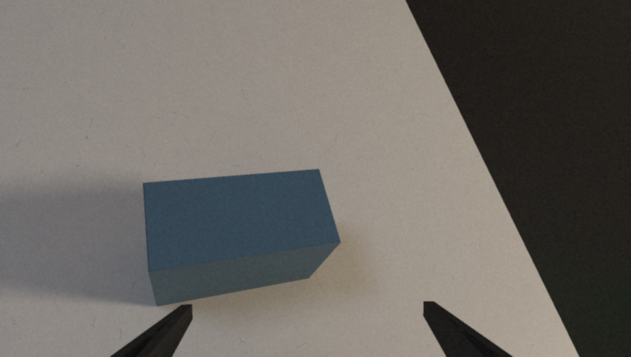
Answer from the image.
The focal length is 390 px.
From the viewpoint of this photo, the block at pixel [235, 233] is 193 millimetres away.
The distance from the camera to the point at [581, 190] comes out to 1747 millimetres.
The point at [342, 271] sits 271 millimetres from the camera.
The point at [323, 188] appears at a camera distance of 221 millimetres.
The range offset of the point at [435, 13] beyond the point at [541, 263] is 687 millimetres.
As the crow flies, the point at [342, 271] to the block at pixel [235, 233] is 104 millimetres.
